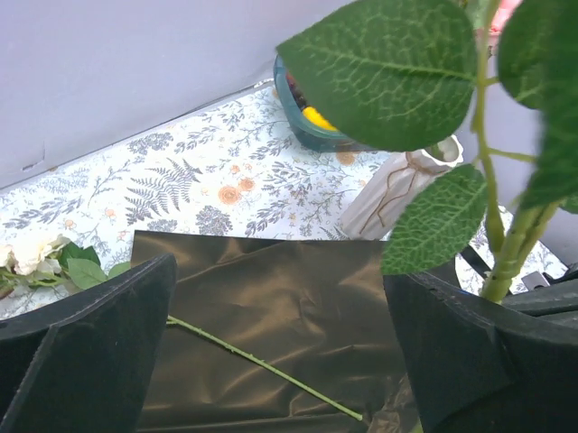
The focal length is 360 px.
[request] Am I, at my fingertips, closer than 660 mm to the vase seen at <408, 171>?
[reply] Yes.
